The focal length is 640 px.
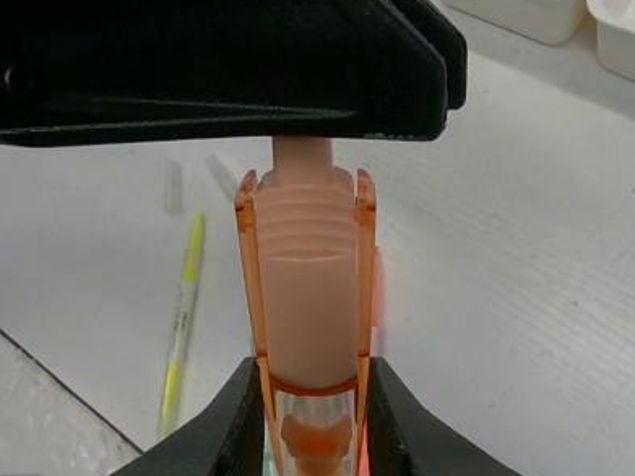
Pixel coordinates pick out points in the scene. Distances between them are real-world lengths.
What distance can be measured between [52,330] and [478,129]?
11.36 inches

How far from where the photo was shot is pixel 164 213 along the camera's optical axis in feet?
1.325

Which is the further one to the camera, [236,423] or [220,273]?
[220,273]

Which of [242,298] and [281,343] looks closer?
[281,343]

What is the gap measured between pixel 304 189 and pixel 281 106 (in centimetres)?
1.8

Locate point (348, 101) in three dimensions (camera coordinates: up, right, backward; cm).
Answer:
(2.1, 0.5, -10.2)

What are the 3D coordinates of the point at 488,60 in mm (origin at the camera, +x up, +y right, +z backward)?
(99, 96, -367)

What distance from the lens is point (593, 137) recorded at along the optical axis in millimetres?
338

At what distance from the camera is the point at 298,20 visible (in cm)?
9.8

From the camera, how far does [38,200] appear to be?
1.434 feet

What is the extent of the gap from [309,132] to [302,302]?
35mm

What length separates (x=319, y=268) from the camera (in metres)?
0.122

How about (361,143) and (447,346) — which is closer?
(447,346)

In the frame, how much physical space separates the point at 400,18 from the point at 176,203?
1.062ft

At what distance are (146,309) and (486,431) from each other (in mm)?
210

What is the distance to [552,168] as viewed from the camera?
340 mm

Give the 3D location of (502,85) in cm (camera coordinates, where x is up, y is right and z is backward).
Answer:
(8.4, 10.3, -36.0)

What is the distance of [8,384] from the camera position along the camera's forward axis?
0.400m

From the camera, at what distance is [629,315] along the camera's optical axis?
0.309m

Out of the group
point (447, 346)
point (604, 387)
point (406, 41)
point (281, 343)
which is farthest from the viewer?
point (447, 346)

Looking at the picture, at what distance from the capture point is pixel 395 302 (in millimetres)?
345

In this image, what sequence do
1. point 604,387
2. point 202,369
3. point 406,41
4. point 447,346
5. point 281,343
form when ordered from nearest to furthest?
1. point 406,41
2. point 281,343
3. point 604,387
4. point 447,346
5. point 202,369

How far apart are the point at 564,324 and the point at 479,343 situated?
1.68 inches
